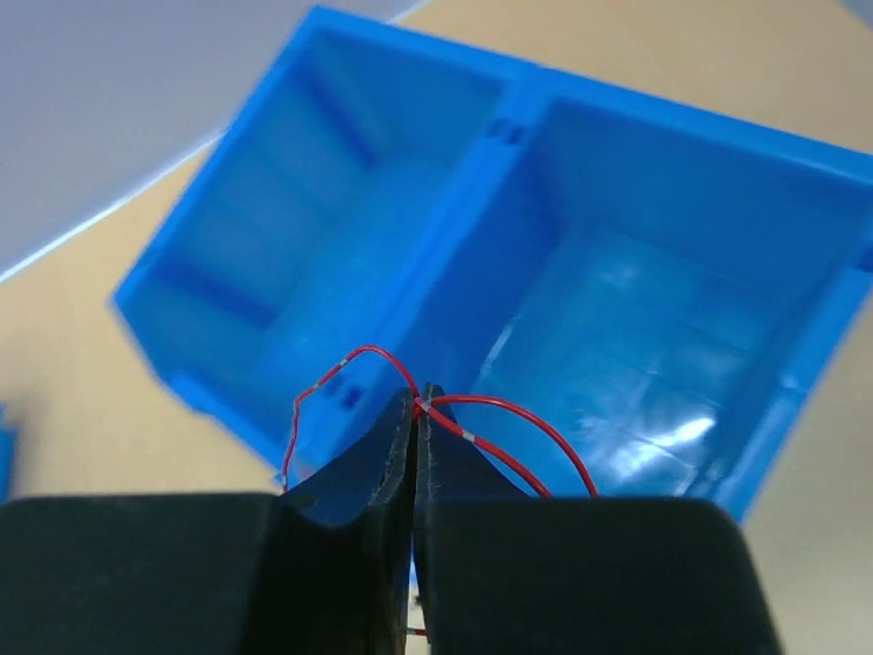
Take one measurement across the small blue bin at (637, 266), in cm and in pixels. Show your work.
Real span ~ 30.1 cm
Edges: (180, 203), (815, 376)
Apparent span = sqrt((815 - 180)**2 + (376 - 203)**2) = 658 px
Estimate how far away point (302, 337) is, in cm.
37.0
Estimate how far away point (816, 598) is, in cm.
24.6
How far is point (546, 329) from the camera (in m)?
0.320
